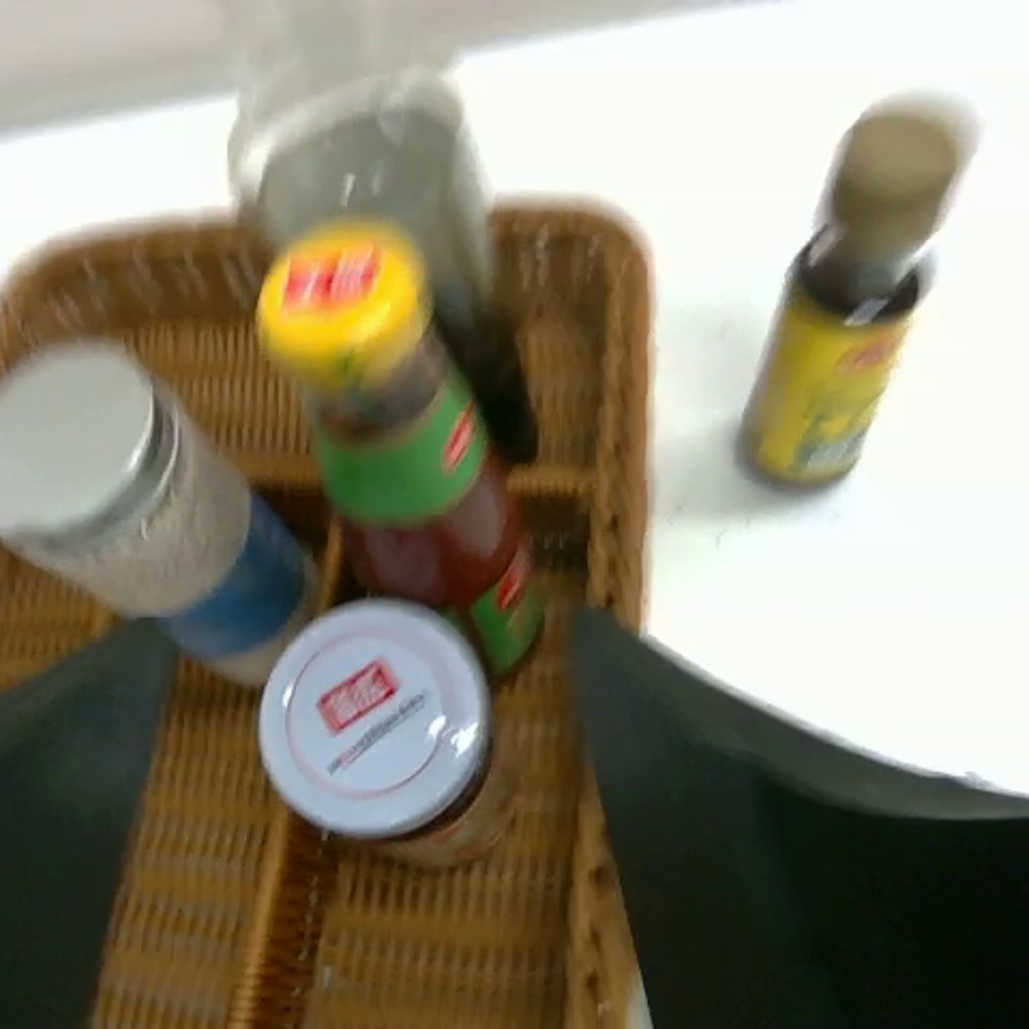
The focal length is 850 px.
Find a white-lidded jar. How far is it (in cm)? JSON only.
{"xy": [374, 719], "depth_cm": 22.3}
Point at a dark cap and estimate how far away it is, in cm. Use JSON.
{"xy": [897, 181], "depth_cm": 20.0}
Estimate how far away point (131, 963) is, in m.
0.30
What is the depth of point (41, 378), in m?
0.23
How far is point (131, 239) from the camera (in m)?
0.39
